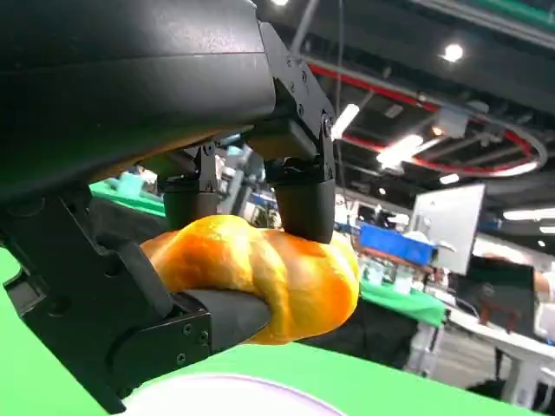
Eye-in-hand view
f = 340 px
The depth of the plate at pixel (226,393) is 0.29 meters.
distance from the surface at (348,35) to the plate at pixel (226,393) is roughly 3.82 meters
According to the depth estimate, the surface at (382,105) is 5.05 meters from the camera.
